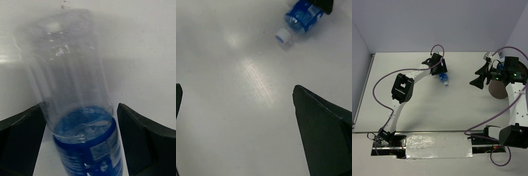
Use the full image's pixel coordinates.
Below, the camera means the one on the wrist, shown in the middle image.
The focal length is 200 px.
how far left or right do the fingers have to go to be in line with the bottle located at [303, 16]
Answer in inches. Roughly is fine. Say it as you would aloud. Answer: right five inches
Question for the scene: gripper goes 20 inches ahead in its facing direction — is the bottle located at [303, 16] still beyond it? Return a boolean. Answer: false
